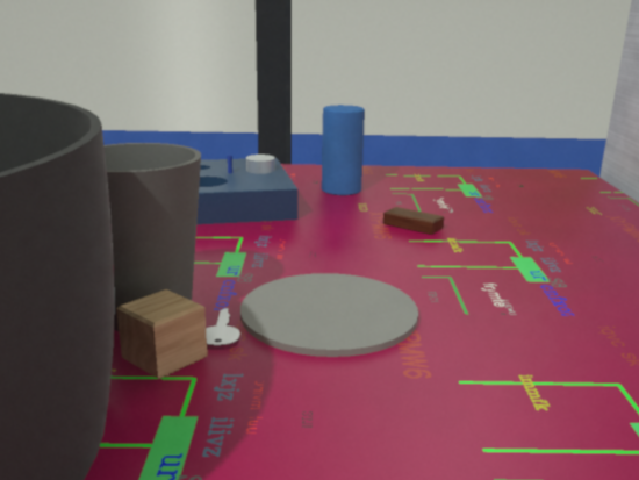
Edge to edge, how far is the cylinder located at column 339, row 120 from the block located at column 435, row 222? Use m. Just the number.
0.08
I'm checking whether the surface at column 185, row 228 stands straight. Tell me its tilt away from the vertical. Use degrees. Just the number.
7
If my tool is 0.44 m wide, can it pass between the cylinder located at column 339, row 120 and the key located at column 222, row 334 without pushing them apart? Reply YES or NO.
NO
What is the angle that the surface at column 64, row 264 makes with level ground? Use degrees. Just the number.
89
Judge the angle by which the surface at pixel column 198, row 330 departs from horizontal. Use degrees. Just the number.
90
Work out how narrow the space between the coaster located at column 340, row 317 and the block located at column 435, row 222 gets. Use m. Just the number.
0.11
